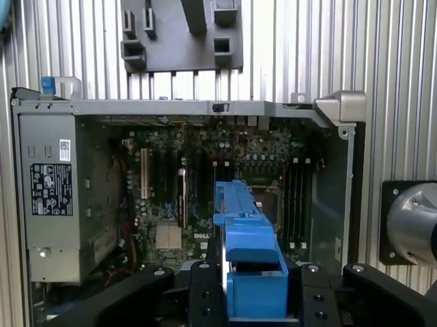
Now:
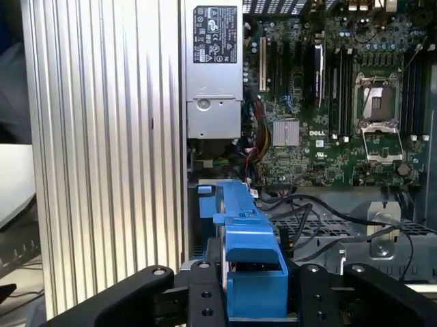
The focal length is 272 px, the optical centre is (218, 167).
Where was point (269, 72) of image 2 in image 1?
[152, 180]
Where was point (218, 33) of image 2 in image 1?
[55, 188]
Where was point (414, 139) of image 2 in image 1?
[292, 247]
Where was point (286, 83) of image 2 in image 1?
[170, 189]
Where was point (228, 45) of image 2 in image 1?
[64, 199]
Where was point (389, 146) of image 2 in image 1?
hidden
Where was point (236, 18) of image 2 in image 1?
[71, 174]
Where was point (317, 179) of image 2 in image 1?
hidden
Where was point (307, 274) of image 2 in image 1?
on the gripper
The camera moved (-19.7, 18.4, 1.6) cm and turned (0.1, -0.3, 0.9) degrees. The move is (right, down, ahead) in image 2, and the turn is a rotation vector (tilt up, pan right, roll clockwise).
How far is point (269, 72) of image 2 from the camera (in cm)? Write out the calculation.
Same point in image 1: (152, 180)
Lens distortion: small
Without the rotation = (152, 180) rotated by (-0.1, 0.3, -0.9) degrees = (154, 181)
Disparity in x = 154 - 269 = -115 px
Pixels from centre = 154 - 218 = -64 px
Depth = (focal length × move right - pixels from centre × move ahead) / disparity = (272 × (-19.7) - (-64) × 1.6) / (-115) = (-5358.4 - (-102.4)) / (-115) = -5256 / (-115) = 45.7 cm
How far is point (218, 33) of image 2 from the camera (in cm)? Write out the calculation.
Same point in image 1: (55, 188)
Lens distortion: small
Without the rotation = (55, 188) rotated by (-0.1, 0.3, -0.9) degrees = (57, 191)
Disparity in x = 57 - 218 = -161 px
Pixels from centre = 57 - 218 = -161 px
Depth = (focal length × move right - pixels from centre × move ahead) / disparity = (272 × (-19.7) - (-161) × 1.6) / (-161) = (-5358.4 - (-257.6)) / (-161) = -5100.8 / (-161) = 31.7 cm
